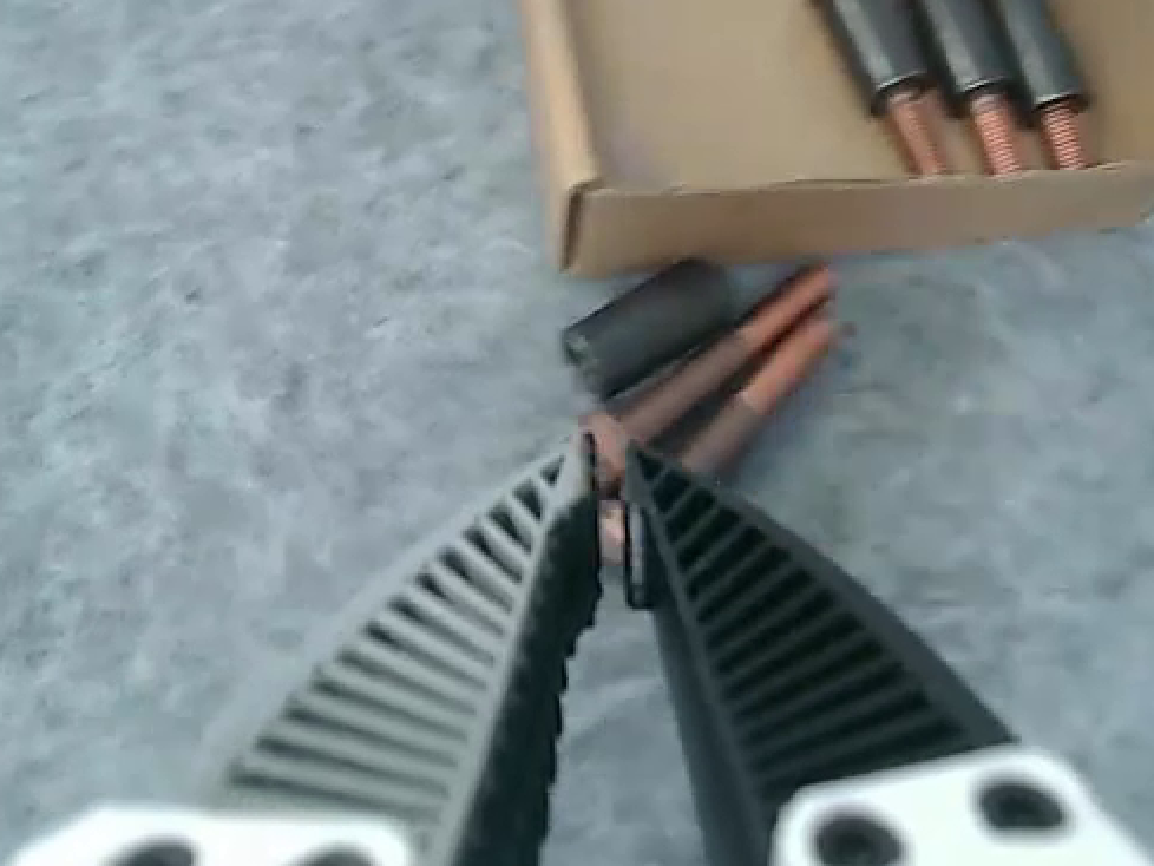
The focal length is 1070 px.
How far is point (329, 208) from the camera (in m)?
0.233
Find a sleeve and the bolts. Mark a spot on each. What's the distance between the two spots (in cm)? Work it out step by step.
Sleeve: at (645, 317), depth ~ 22.7 cm
Bolts: at (777, 381), depth ~ 22.9 cm
Offset across the image ~ 3.1 cm
Depth offset = 22.9 - 22.7 = 0.2 cm
Straight-line distance = sqrt(offset across the image**2 + depth offset**2) = sqrt(3.1**2 + 0.2**2) = 3.1 cm
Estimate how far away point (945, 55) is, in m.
0.273
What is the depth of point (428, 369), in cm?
22.5
